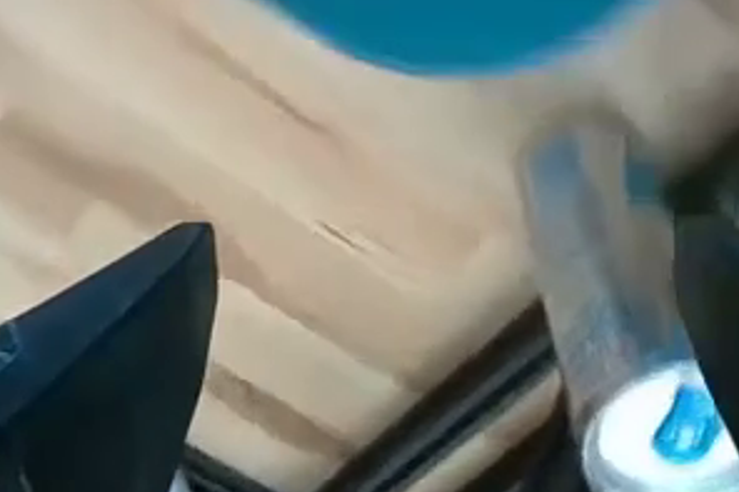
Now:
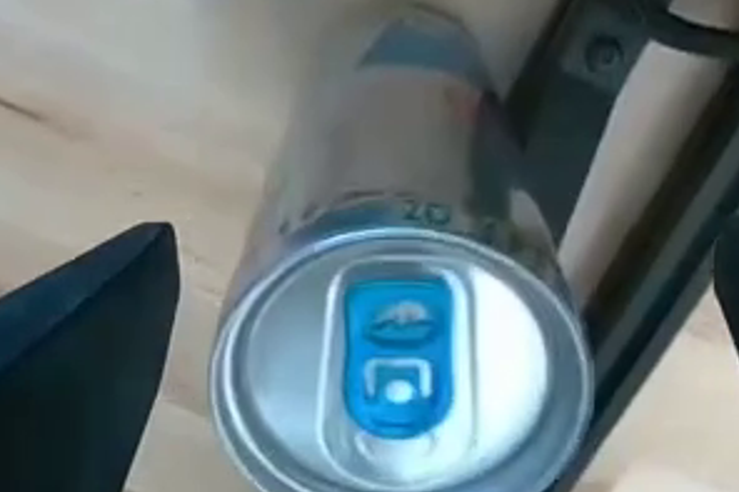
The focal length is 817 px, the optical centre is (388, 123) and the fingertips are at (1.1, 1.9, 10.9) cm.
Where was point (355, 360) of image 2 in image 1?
[675, 430]
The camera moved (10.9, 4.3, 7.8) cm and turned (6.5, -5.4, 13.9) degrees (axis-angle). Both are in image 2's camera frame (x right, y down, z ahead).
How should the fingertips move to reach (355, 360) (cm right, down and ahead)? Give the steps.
Match in image 1: (675, 430)
Lens distortion: small
Without the rotation = (675, 430) rotated by (-6.5, 5.4, -13.9) degrees = (865, 460)
Shift in x = 865 - 355 = 510 px
Pixels from centre = 865 - 388 = 477 px
Depth = (focal length * move right - pixels from centre * move ahead) / shift = (817 * 10.9 - 477 * 7.8) / 510 = (8905.3 - 3720.6) / 510 = 5184.7 / 510 = 10.2 cm
Right of the camera = (x - centre x) * depth / focal length = (355 - 388) * 10.2 / 817 = -0.4 cm
Down from the camera = (y - centre y) * depth / focal length = (360 - 123) * 10.2 / 817 = 3.0 cm
Offset = (right, down, depth) - fingertips = (-0.4, 3.0, 10.2) - (1.1, 1.9, 10.9) = (-1.5, 1.1, -0.7) cm
Between the fingers? yes
